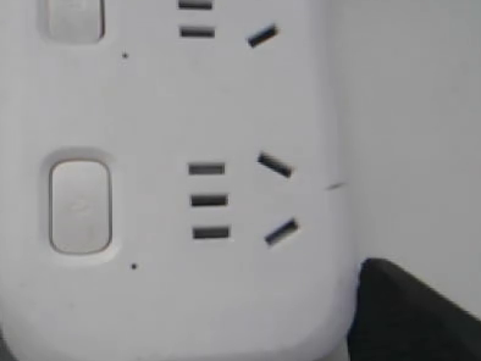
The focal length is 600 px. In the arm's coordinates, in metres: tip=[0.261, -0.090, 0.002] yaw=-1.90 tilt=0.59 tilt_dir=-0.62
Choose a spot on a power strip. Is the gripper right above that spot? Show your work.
Power strip: at (176, 305)
Going straight down, the gripper lands at: (181, 326)
Gap right in the picture ≈ -0.004 m
Gap up in the picture ≈ 0.005 m
Picture right, in the arm's axes = (cos(yaw), sin(yaw)) = (cos(-1.90), sin(-1.90)) = (-0.323, -0.946)
Picture up, in the arm's axes = (-sin(yaw), cos(yaw)) = (0.946, -0.323)
Move = gap right × picture right + gap up × picture up = -0.004 × (-0.323, -0.946) + 0.005 × (0.946, -0.323) = (0.006, 0.002) m
New position = tip + move = (0.261, -0.090) + (0.006, 0.002) = (0.267, -0.088) m
Length of the move = √(0.006² + 0.002²) = 0.006 m
Lined up (within 0.02 m)? 0.006 < 0.02, so yes
